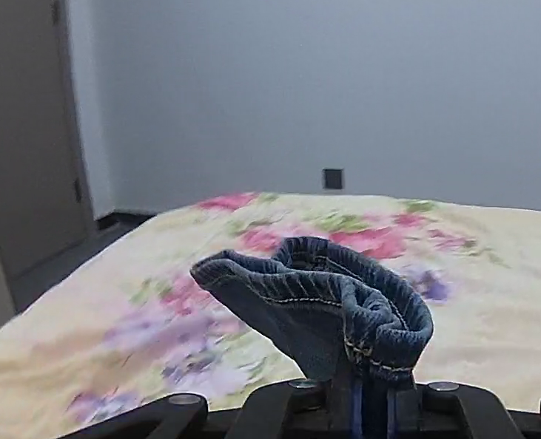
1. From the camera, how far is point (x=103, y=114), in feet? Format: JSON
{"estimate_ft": 9.2}
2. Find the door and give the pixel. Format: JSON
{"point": [21, 61]}
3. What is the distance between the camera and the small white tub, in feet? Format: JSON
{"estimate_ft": null}
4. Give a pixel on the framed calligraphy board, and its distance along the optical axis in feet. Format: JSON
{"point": null, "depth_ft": null}
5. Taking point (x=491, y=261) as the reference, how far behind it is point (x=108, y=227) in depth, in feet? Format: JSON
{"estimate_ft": 7.4}
